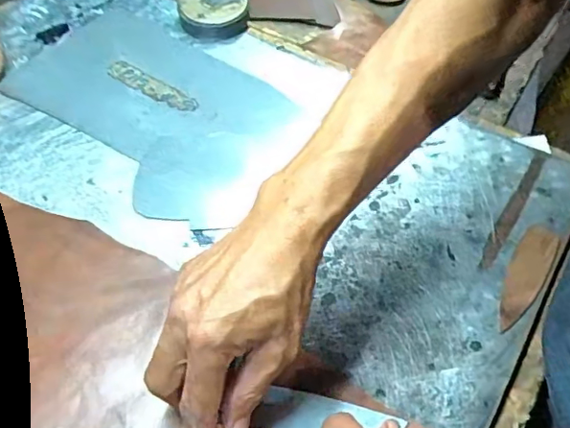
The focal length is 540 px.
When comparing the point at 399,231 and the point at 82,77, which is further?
the point at 82,77

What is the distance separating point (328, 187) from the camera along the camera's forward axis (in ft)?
1.010

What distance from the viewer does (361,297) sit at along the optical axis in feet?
1.330

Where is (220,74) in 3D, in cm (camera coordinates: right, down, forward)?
(-6.6, -14.4, 55.4)

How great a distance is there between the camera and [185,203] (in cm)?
45.1

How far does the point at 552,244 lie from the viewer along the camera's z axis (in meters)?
0.421

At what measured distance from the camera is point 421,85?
0.317 metres

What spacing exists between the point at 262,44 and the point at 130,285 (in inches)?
12.25

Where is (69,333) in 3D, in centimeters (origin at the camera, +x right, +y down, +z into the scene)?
(-15.1, 8.4, 38.3)

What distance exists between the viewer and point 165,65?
1.834 ft

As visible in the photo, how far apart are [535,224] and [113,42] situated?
1.503 ft

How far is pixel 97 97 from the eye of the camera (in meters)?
0.527

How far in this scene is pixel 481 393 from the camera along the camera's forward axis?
0.361 m

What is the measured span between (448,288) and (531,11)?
7.86 inches

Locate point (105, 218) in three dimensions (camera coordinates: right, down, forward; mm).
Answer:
(-146, 3, 442)

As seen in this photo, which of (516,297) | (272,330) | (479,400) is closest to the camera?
(272,330)

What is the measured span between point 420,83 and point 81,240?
0.282 meters

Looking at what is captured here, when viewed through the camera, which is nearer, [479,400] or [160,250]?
[479,400]

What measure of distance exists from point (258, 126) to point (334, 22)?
0.701 feet

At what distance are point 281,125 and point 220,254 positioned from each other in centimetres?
22.7

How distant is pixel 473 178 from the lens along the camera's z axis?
468mm

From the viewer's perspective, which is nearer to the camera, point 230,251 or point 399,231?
point 230,251

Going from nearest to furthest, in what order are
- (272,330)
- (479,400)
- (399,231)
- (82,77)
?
(272,330) → (479,400) → (399,231) → (82,77)
